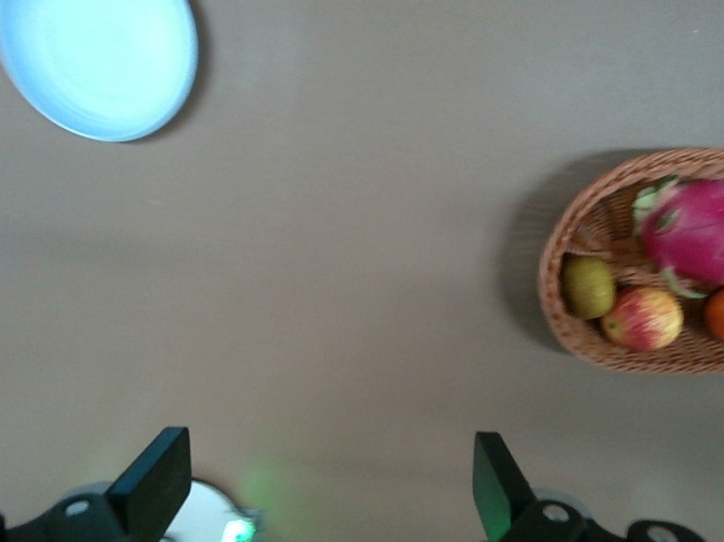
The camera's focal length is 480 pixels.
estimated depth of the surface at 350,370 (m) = 0.611
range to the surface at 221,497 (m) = 0.674
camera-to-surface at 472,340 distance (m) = 0.596
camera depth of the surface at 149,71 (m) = 0.501
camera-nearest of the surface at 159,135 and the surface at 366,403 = surface at 159,135
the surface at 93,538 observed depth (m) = 0.091
